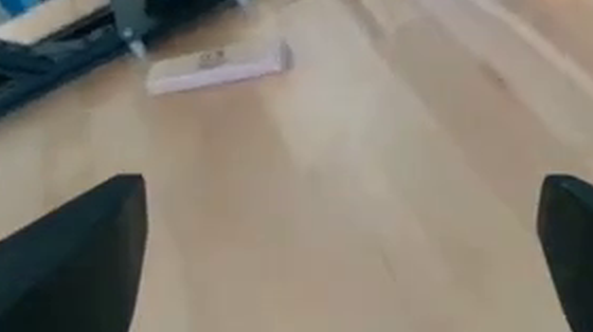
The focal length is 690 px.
- point (325, 94) depth (inches): 20.0
- 3D dist point (136, 9) to point (316, 115) (inches): 9.7
- more distant: point (136, 9) or point (39, 244): point (136, 9)
- point (159, 138) behind point (64, 303) (depth) (inches): 18.6
